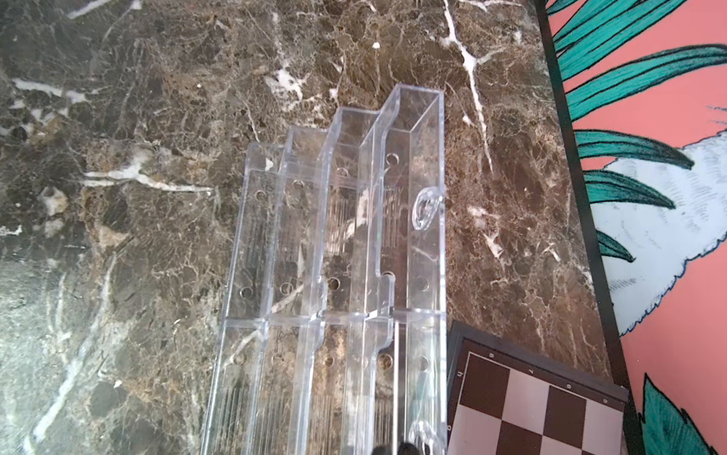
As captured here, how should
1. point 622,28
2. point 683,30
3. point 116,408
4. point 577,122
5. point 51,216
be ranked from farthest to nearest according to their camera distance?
point 577,122, point 622,28, point 683,30, point 51,216, point 116,408

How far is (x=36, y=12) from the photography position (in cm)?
25.8

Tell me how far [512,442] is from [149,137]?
28.4 cm

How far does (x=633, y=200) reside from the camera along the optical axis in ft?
0.912

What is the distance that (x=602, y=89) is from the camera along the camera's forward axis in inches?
12.44

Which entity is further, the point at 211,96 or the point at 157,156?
the point at 211,96

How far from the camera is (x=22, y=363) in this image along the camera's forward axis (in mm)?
188

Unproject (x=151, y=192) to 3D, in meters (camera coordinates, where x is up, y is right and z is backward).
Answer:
(0.019, -0.131, -0.230)

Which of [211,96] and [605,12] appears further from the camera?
[605,12]

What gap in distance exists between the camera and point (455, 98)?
11.82 inches

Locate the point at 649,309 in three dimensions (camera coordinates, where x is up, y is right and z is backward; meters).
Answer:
(-0.062, 0.232, -0.256)

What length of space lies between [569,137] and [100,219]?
1.240 ft

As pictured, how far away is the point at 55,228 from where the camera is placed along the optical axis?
0.700 feet

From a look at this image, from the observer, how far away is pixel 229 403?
0.636 feet

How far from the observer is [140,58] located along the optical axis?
260 millimetres

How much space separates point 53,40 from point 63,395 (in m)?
0.210

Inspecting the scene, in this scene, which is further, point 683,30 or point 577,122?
point 577,122

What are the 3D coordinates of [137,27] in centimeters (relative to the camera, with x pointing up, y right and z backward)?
(12.7, -15.5, -26.8)

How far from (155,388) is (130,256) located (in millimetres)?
74

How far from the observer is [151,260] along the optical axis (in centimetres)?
21.5

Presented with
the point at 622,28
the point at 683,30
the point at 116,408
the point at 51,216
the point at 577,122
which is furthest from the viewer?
the point at 577,122

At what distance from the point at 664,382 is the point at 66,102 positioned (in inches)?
18.01

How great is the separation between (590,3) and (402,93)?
29.4 cm
